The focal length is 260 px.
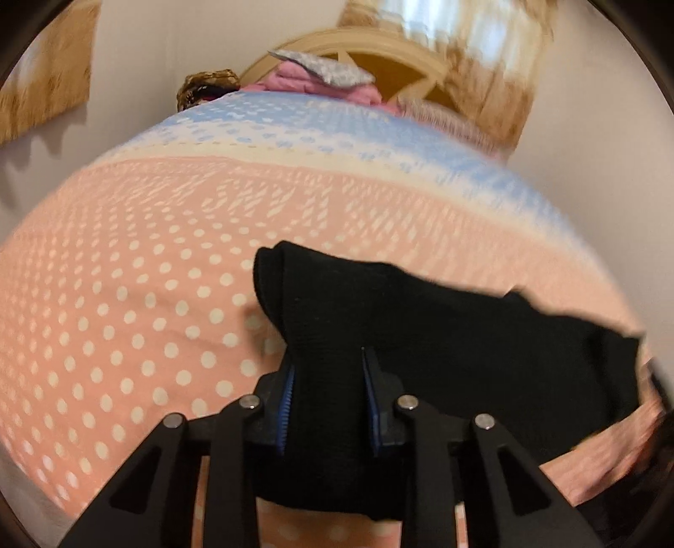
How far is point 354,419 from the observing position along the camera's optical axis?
0.084 meters

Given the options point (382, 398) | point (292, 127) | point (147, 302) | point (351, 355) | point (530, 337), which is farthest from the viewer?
point (292, 127)

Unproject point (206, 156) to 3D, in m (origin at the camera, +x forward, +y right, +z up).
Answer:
(0.282, -0.162, 0.173)

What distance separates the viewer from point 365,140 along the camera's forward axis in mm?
466

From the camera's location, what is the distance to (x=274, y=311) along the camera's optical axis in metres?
0.115

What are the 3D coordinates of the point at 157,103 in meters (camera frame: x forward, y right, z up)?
(1.019, -1.069, 1.145)

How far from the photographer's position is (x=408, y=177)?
36.3 cm

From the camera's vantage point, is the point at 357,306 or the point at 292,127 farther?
the point at 292,127

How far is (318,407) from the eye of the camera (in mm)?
85

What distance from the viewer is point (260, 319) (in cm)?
14.1

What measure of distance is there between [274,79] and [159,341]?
1277mm

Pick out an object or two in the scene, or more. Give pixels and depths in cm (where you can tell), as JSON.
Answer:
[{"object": "bedspread", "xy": [147, 295], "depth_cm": 12.8}, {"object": "pants", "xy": [463, 337]}]

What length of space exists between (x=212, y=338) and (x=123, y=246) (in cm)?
11.3

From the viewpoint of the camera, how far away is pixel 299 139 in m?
0.385

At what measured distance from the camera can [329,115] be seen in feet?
2.021

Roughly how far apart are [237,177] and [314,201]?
93mm

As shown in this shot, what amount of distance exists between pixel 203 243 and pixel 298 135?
33.4 cm

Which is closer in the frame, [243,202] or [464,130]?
[243,202]
